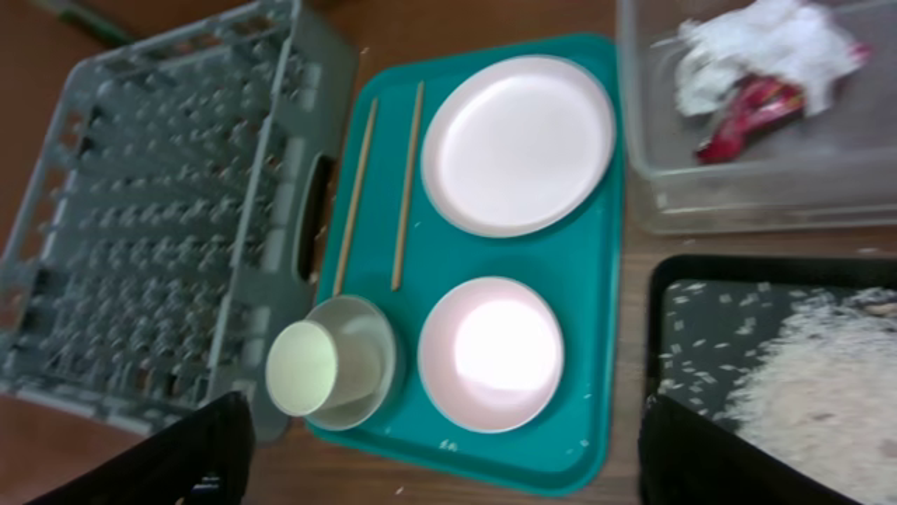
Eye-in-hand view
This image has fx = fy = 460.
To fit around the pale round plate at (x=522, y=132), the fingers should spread 187mm.
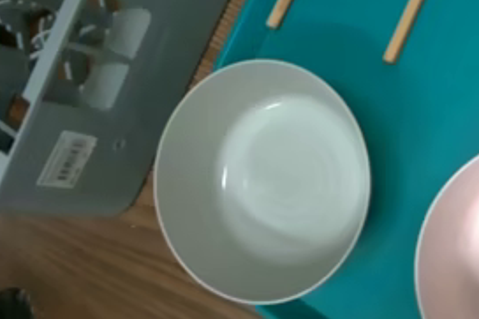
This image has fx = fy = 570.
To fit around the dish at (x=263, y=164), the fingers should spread 113mm.
